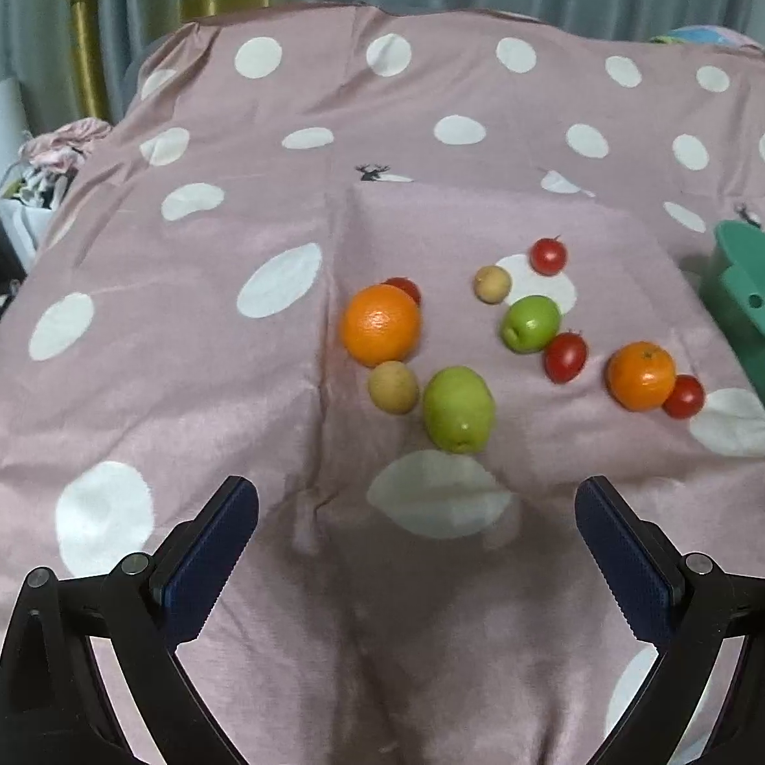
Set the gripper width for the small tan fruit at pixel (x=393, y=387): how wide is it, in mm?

27 mm.

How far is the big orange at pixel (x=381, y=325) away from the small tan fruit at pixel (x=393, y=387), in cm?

3.3 cm.

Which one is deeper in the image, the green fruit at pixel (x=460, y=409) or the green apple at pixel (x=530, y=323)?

The green apple.

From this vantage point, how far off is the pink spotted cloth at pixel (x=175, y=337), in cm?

23.0 cm.

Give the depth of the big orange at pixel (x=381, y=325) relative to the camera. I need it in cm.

20.9 cm.

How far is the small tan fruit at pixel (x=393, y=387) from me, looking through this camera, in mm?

206 mm.

